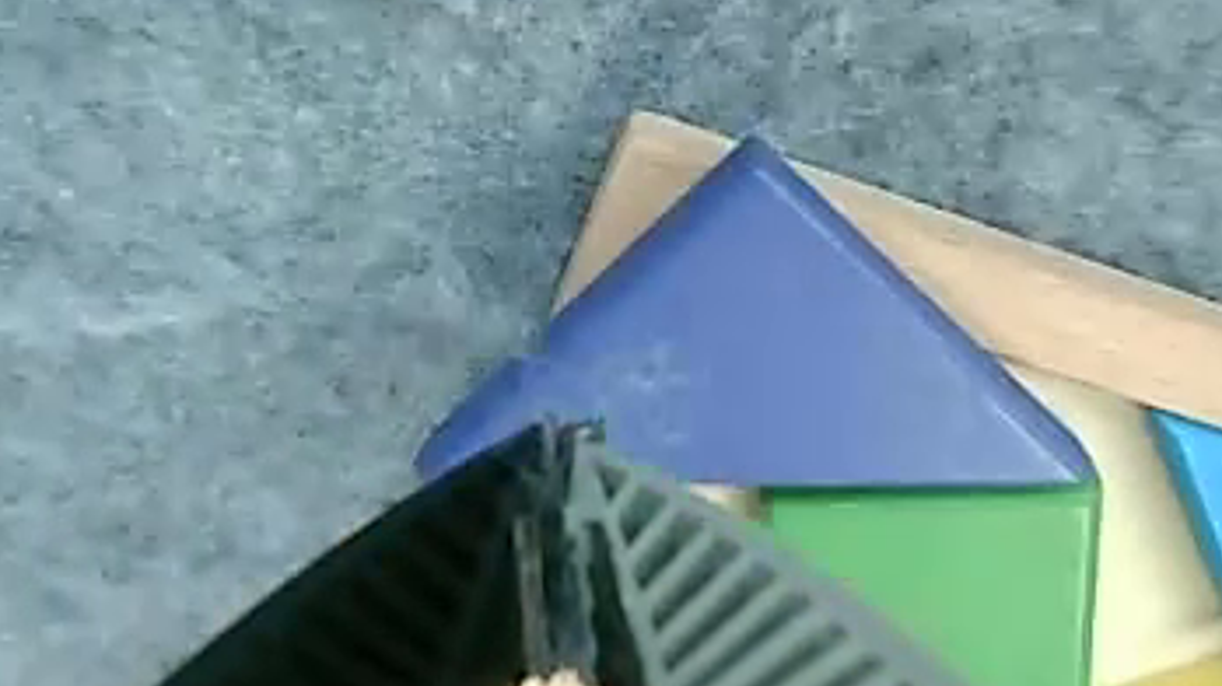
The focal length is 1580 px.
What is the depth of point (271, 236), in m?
0.163
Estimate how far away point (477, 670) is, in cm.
10.9
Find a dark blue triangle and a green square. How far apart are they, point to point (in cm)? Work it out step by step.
Dark blue triangle: at (747, 348), depth ≈ 15.2 cm
Green square: at (978, 575), depth ≈ 16.3 cm
Offset in the image plane ≈ 3.5 cm
Depth offset = 16.3 - 15.2 = 1.1 cm
Total distance = √(offset in the image plane² + depth offset²) = √(3.5² + 1.1²) = 3.7 cm
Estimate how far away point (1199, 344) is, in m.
0.156
